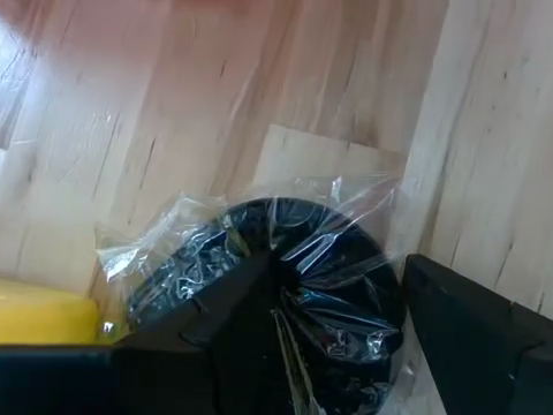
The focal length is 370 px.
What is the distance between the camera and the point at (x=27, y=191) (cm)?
10.2 centimeters
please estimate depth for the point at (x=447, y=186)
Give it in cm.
8.2 centimeters
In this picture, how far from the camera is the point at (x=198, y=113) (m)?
0.095 meters
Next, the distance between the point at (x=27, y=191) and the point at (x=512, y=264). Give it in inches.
4.8 inches
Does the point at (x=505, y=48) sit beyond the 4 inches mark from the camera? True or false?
false
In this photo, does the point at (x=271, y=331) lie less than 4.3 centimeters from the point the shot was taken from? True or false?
false
